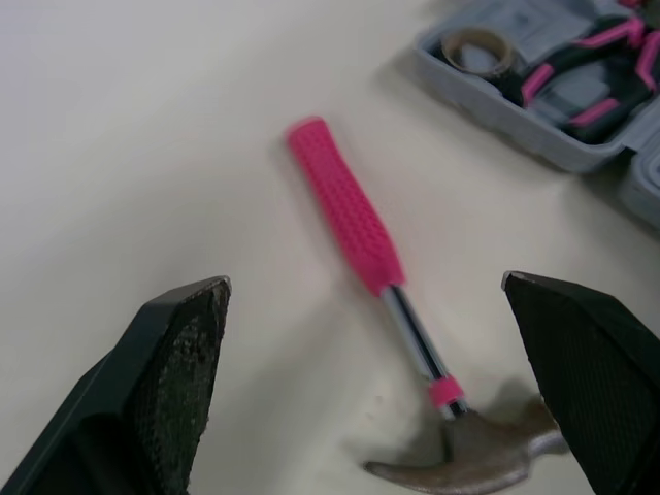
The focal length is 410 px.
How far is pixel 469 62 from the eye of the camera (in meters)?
0.222

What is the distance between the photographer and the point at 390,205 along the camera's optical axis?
0.197 meters

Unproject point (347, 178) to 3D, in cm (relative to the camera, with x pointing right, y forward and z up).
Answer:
(0.8, 19.6, 3.4)

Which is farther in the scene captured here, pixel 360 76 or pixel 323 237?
pixel 360 76

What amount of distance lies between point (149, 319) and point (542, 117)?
203 mm

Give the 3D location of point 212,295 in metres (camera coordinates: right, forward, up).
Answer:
(-0.026, 0.091, -0.010)

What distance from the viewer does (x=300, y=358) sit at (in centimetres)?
16.3

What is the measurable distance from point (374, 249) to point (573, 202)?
0.098 m

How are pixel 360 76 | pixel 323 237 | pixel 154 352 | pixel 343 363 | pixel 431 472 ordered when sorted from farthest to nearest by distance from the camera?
pixel 360 76 → pixel 323 237 → pixel 343 363 → pixel 431 472 → pixel 154 352

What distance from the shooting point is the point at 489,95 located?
20.4 cm

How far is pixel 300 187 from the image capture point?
8.14 inches

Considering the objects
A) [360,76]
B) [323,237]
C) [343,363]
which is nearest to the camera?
[343,363]

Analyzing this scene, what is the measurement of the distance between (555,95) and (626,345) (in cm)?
18.6

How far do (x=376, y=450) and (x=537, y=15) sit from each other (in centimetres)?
26.3

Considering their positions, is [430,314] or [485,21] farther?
[485,21]

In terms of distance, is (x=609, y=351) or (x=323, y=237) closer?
(x=609, y=351)

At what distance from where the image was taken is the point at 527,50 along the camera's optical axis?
231 millimetres

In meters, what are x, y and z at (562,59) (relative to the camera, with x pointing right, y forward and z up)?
(0.123, 0.214, 0.101)

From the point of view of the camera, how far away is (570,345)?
75 millimetres

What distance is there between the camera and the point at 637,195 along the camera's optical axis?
0.569ft

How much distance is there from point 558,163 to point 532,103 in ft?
0.116

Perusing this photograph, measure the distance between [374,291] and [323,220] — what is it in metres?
0.046

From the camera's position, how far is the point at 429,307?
0.170m
